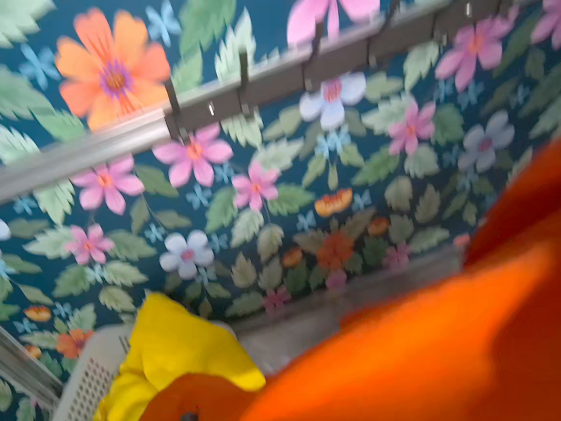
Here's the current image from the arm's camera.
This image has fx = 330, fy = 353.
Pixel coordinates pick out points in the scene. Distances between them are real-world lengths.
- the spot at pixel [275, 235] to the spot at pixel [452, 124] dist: 29.9 centimeters
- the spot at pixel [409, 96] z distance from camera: 51.1 centimeters
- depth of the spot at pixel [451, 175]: 62.5 centimeters
